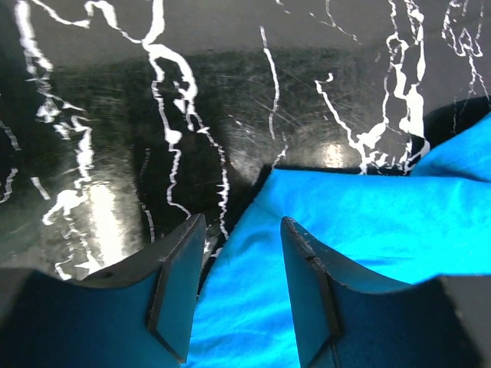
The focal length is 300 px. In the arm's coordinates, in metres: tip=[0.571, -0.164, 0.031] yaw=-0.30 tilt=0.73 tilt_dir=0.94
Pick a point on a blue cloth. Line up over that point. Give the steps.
Blue cloth: pixel (418, 226)
Where the gripper would land: (237, 219)
Offset right in the image ≈ 0.101 m
Offset up in the image ≈ -0.005 m
Image right, in the arm's axes = (cos(yaw), sin(yaw)) = (cos(-0.30), sin(-0.30)) = (0.955, -0.296)
Image up, in the arm's axes = (-sin(yaw), cos(yaw)) = (0.296, 0.955)
Move = offset right * image right + offset up * image up = 0.101 * (0.955, -0.296) + (-0.005) * (0.296, 0.955) = (0.095, -0.035) m
New position = tip + move = (0.571, -0.164) + (0.095, -0.035) = (0.666, -0.199) m
Distance to move = sqrt(0.095^2 + (-0.035)^2) = 0.101 m
Lined up to begin with (within 0.02 m)? 0.101 >= 0.02, so no
